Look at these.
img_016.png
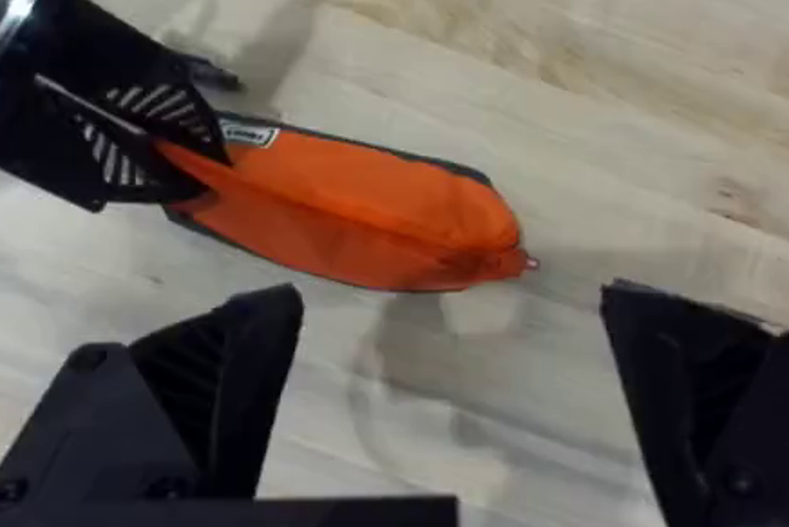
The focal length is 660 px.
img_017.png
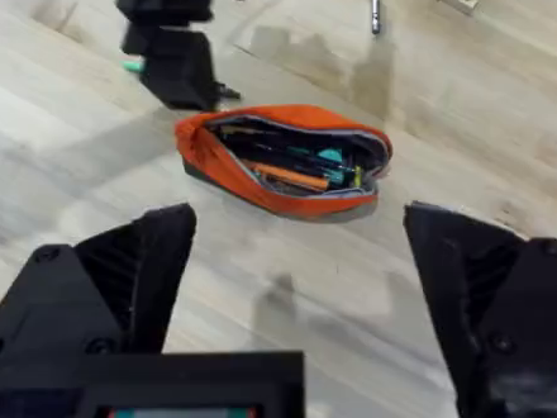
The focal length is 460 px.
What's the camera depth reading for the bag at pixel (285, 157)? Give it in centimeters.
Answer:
50.4
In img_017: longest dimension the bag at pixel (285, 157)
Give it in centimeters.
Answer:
22.1
